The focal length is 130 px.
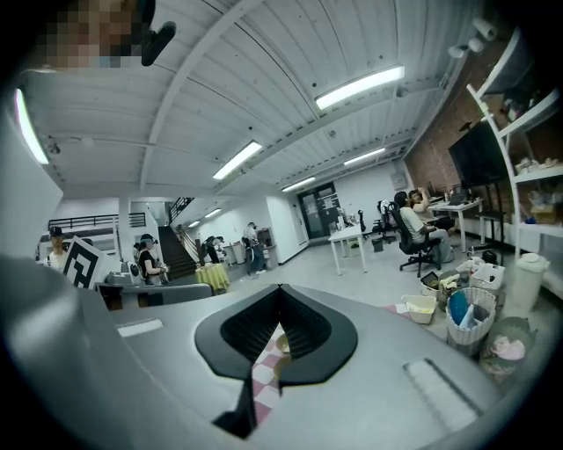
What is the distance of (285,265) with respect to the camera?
4047 millimetres

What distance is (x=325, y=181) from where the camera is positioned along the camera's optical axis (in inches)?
195.57

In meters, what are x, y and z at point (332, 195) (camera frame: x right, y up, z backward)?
(1.991, 0.985, -5.075)

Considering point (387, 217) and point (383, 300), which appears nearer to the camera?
point (383, 300)

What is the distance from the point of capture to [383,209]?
3.144 metres

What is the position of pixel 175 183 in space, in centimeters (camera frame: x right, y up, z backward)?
(-262.2, 90.6, -268.0)

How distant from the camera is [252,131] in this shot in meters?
1.982

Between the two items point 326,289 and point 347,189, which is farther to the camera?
point 347,189

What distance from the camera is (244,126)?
1.805m

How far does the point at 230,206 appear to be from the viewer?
5093mm

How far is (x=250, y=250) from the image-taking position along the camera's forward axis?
3.796 meters

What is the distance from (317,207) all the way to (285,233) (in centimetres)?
183.5

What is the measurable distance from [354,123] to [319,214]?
366.1cm

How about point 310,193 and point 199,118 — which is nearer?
point 199,118

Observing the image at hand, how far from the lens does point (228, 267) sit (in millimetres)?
4518

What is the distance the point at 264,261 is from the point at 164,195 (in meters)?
3.247

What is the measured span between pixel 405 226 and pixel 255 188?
13.650 feet
